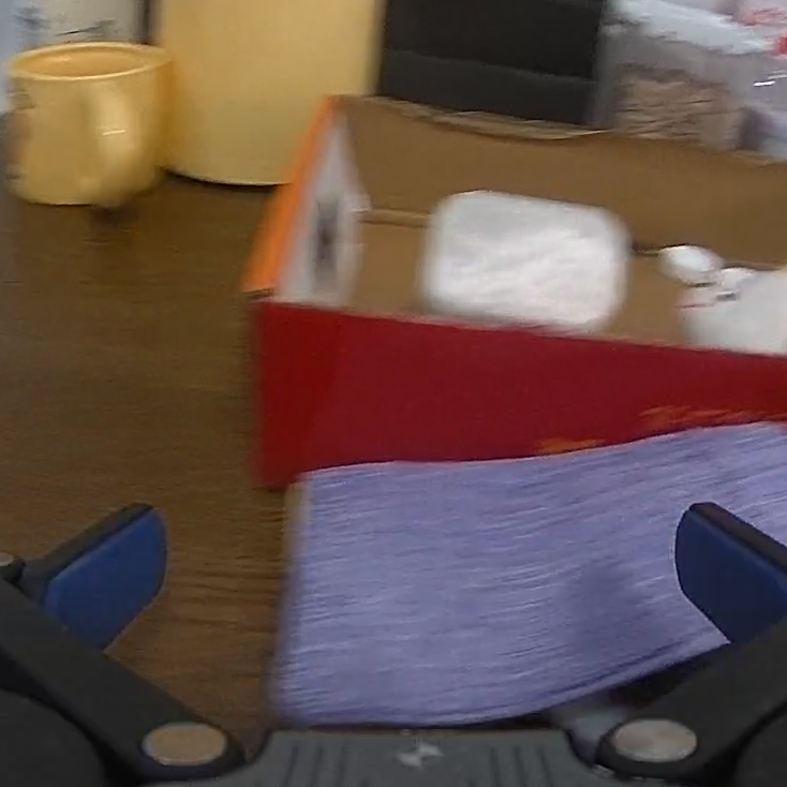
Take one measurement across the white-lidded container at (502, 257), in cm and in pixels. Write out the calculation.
Physical size ≈ 7.1 cm
Opposite edges: (424, 247), (627, 278)
Apparent size = √((627 − 424)² + (278 − 247)²) = 205 px
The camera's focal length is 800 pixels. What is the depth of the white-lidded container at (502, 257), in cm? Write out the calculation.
Depth = focal length × physical size ÷ apparent size = 800 × 7.1 ÷ 205 = 27.7 cm
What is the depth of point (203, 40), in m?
0.430
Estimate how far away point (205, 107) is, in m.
0.448
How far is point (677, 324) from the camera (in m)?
0.386
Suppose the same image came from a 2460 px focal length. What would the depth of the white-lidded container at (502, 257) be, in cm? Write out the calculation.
Depth = focal length × physical size ÷ apparent size = 2460 × 7.1 ÷ 205 = 85.2 cm
